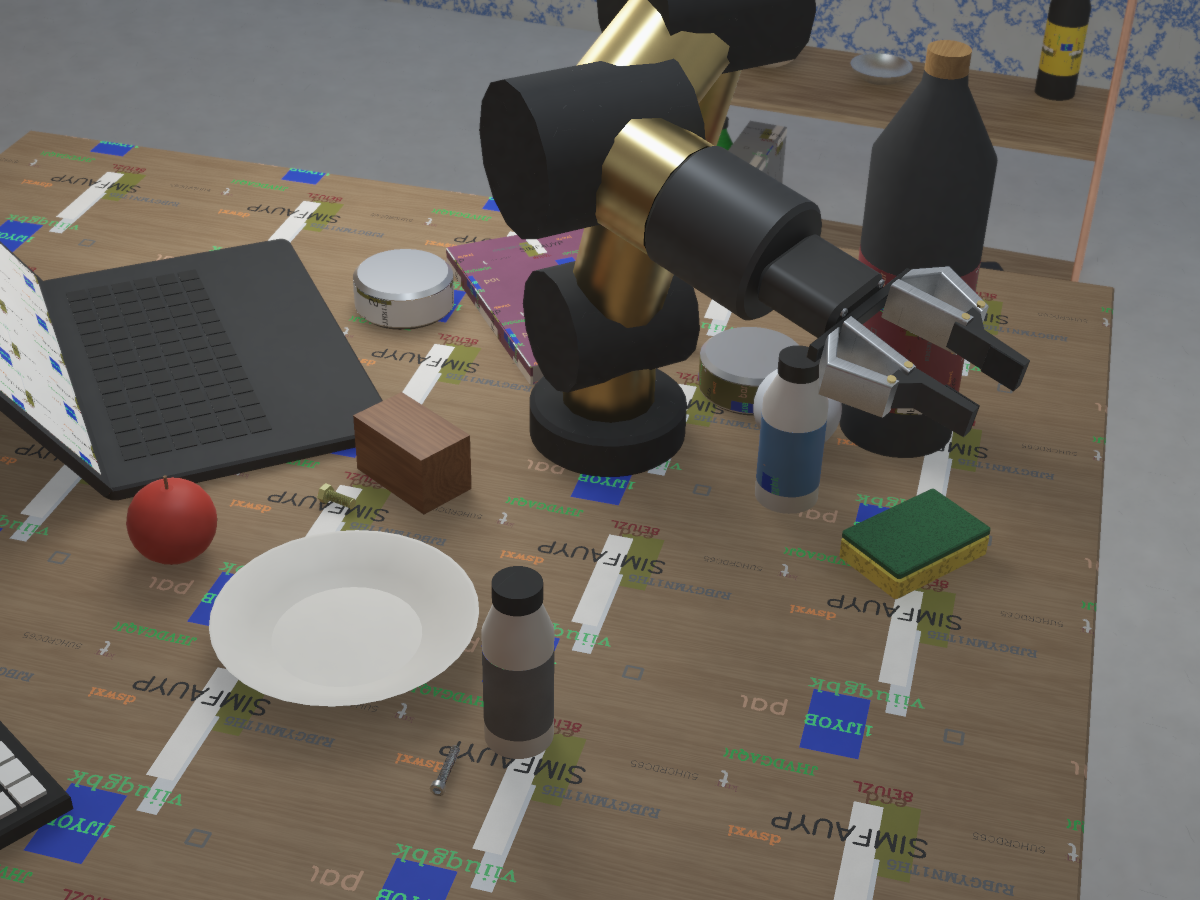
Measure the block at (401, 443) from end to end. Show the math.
Physical size ~ 9.9 cm
Edges: (357, 413), (468, 490)
Apparent size = sqrt((468 - 357)**2 + (490 - 413)**2) = 135 px
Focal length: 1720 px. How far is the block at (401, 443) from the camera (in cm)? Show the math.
Depth = focal length * physical size / apparent size = 1720 * 9.9 / 135 = 126.1 cm
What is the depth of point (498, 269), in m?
1.50
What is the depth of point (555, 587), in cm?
117.9
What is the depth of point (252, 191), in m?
1.65
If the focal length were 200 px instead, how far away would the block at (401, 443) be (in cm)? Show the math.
Depth = focal length * physical size / apparent size = 200 * 9.9 / 135 = 14.7 cm
